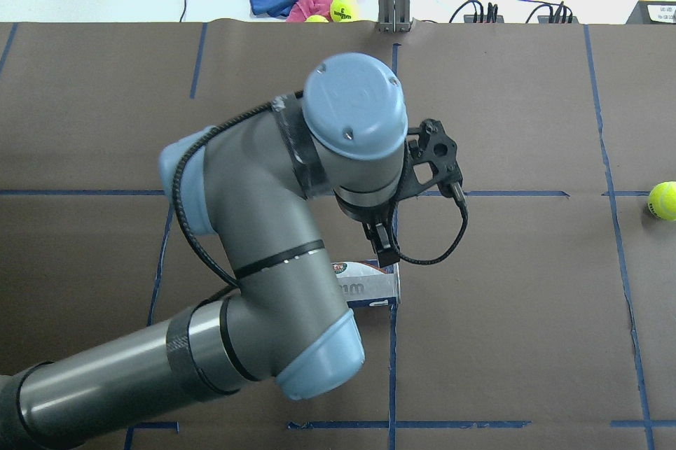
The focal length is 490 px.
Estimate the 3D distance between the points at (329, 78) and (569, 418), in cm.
63.9
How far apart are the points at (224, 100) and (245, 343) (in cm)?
73.8
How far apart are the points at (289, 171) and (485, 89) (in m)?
0.709
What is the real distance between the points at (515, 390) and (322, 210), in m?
0.454
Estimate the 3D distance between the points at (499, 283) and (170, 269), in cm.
56.3
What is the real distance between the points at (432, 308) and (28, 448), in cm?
55.1
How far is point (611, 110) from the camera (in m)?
0.968
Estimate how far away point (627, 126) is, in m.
0.948
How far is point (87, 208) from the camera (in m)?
0.883
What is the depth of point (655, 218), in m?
0.880
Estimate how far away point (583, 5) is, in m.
1.201
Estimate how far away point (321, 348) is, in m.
0.370
